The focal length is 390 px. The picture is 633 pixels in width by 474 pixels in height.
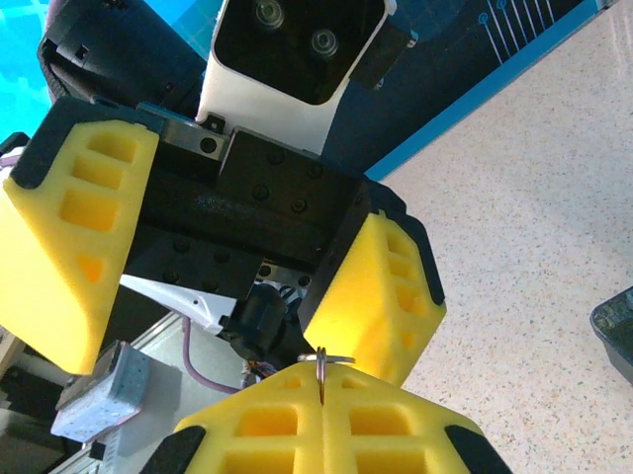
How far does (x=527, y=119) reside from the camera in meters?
0.583

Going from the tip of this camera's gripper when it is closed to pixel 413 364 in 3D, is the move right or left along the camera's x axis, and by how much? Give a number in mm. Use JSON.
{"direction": "right", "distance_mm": 25}

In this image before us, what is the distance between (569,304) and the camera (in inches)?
15.28

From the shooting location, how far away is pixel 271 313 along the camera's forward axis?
48.5 centimetres

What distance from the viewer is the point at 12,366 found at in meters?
1.827

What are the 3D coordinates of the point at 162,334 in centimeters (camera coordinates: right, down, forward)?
(-34.7, 20.9, 86.2)

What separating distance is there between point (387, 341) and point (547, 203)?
46.0cm

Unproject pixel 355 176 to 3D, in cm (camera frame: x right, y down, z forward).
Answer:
(1.5, -2.6, 15.4)

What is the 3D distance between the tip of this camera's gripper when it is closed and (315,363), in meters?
0.010

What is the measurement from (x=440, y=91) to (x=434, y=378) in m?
0.545

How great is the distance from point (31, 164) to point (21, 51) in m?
0.660

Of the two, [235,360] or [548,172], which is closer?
[548,172]

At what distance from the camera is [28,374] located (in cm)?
189.3

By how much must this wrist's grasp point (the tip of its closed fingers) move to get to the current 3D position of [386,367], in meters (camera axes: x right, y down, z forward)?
(0.017, -0.001, 0.010)

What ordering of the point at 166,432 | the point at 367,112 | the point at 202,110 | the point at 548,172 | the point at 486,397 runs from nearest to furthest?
1. the point at 202,110
2. the point at 486,397
3. the point at 548,172
4. the point at 166,432
5. the point at 367,112

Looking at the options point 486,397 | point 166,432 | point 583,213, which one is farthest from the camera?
point 166,432

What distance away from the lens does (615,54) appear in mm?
555

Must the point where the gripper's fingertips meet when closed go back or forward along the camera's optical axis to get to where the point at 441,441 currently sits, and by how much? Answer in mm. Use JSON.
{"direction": "back", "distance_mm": 34}

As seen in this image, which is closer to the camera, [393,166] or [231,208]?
[231,208]

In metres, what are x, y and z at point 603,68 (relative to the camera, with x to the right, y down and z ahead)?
(0.413, -0.250, 0.554)

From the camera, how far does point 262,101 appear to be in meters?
0.134

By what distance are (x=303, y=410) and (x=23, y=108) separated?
74.3 cm

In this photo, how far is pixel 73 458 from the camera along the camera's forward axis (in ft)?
2.478

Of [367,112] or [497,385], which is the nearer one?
[497,385]

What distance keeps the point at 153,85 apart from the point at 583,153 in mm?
515

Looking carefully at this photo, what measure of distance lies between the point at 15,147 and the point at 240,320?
291 mm

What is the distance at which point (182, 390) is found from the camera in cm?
69.0
